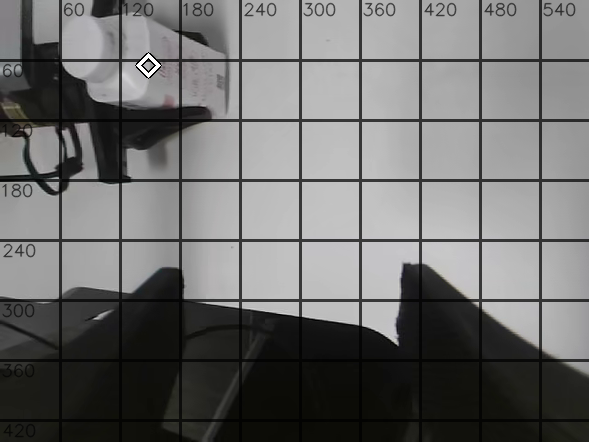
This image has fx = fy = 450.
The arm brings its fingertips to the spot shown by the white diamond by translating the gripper 3.6 inches to the left, 1.2 inches up and 8.6 inches forward.
